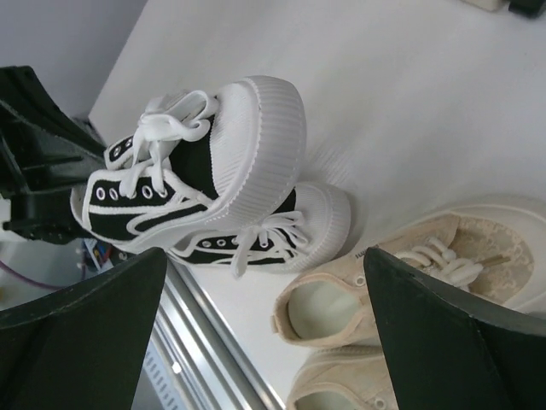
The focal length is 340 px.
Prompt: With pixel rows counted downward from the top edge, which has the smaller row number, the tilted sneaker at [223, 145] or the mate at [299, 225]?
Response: the tilted sneaker

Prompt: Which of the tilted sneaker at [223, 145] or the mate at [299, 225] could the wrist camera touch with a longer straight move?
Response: the mate

